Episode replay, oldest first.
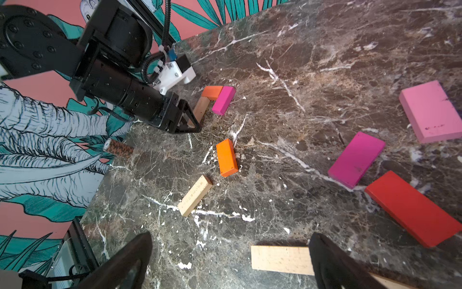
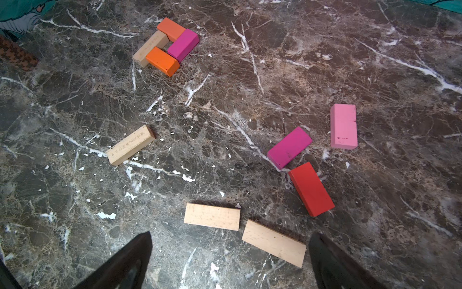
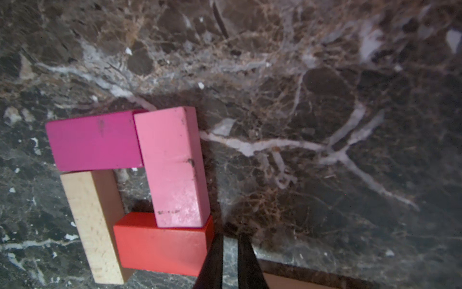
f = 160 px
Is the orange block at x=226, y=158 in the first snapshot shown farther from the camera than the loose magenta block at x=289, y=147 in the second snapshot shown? yes
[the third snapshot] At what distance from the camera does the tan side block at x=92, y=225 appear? 104 mm
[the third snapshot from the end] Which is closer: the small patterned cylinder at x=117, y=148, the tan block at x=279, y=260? the tan block
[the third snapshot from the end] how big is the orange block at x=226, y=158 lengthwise 63 mm
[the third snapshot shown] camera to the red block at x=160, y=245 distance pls 95 mm
